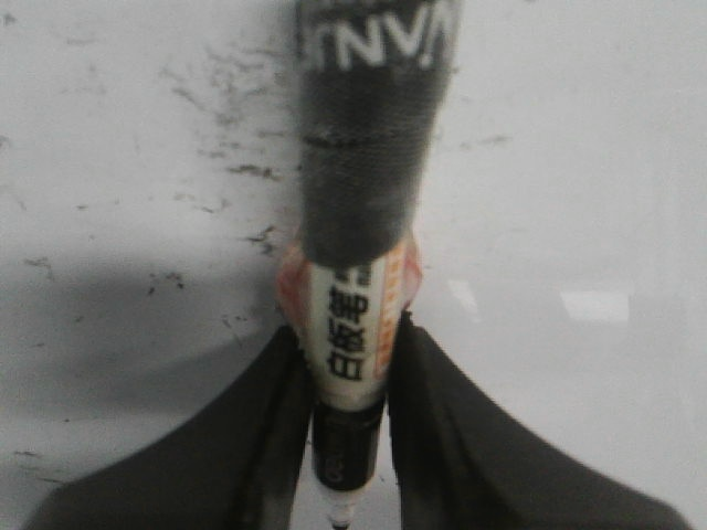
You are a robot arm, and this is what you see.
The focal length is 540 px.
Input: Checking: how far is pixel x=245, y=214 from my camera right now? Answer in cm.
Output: 11.4 cm.
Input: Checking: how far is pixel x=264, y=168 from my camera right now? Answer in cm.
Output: 10.8 cm.
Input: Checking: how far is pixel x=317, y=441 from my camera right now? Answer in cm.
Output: 11.4 cm.
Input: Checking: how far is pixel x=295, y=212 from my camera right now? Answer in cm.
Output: 11.3 cm.
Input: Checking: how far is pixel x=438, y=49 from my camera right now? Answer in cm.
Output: 8.6 cm.
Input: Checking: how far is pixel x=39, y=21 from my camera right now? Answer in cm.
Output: 9.7 cm.
